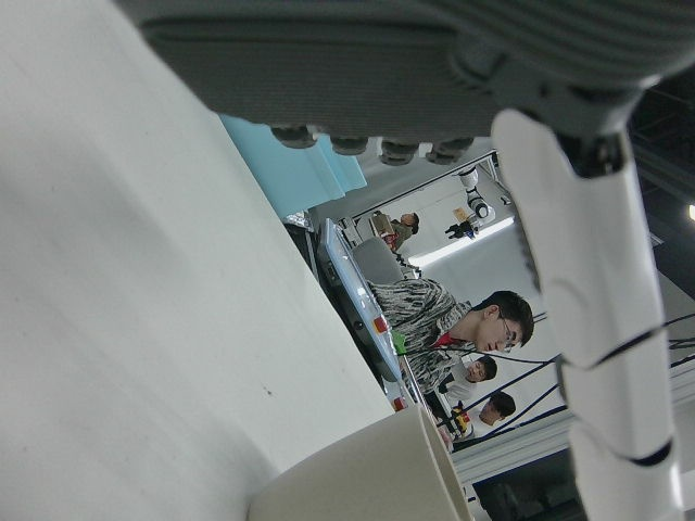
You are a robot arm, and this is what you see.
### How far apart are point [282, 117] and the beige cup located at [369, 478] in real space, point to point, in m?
Approximately 0.197 m.

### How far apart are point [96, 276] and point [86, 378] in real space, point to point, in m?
Approximately 0.054 m.

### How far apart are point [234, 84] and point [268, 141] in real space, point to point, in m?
Approximately 0.521 m.

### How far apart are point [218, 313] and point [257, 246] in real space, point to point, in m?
Approximately 0.159 m.

